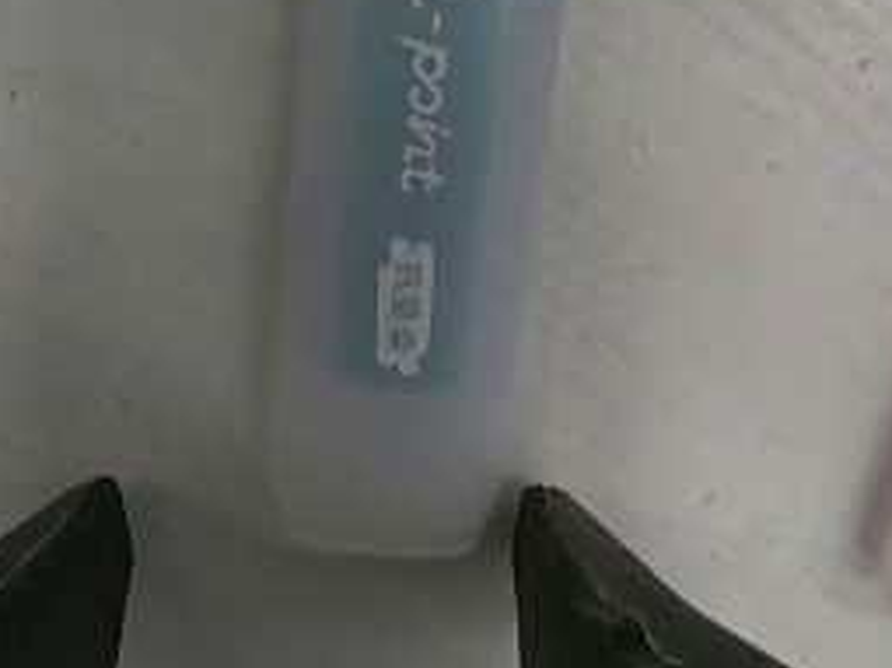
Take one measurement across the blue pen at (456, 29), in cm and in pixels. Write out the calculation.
Physical size: about 2.3 cm
Edges: (304, 11), (557, 42)
Size in the image = sqrt((557 - 304)^2 + (42 - 11)^2) = 255 px
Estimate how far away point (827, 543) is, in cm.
15.2
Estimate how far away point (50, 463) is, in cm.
14.8
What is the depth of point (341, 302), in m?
0.131
